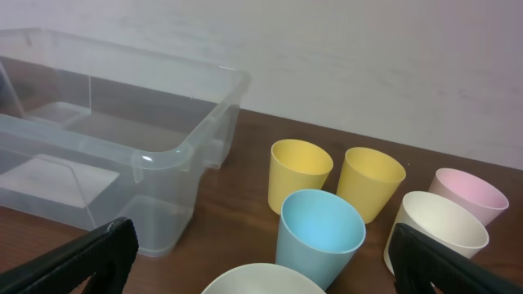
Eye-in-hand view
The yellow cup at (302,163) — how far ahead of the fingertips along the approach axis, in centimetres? ~24.3cm
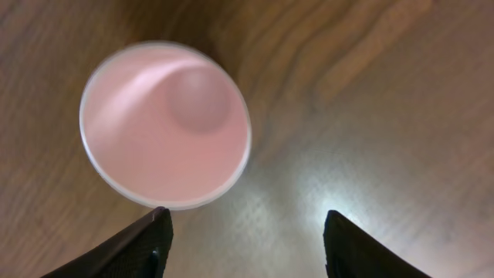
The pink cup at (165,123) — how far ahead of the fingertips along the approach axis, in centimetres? ~9.7cm
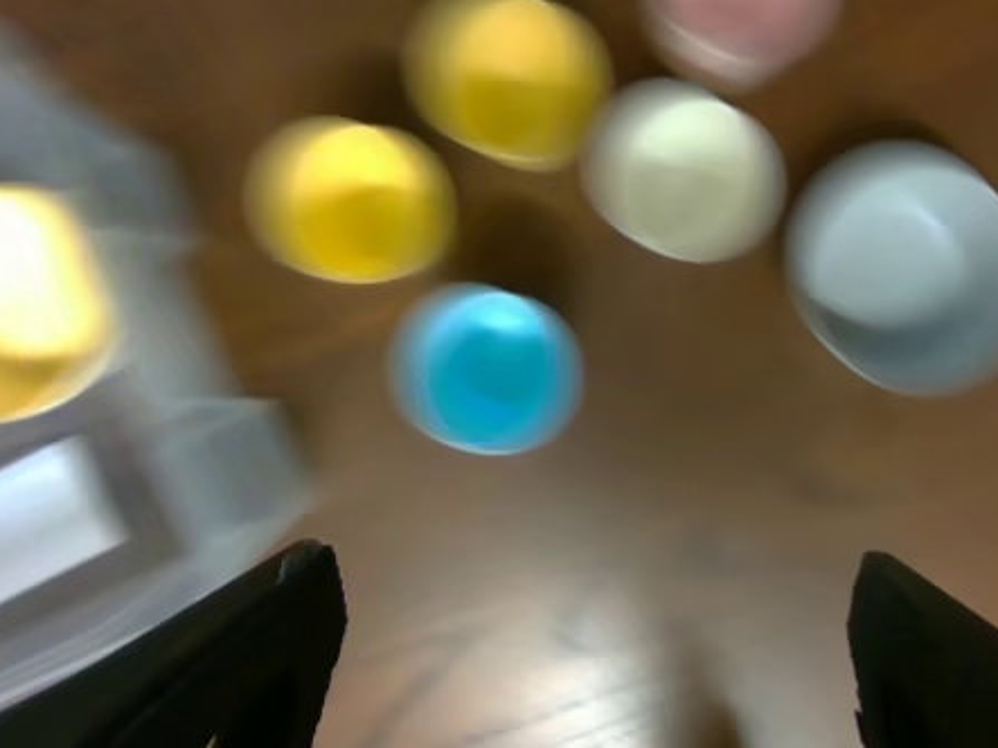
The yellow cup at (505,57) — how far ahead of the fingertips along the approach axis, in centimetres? ~30.8cm
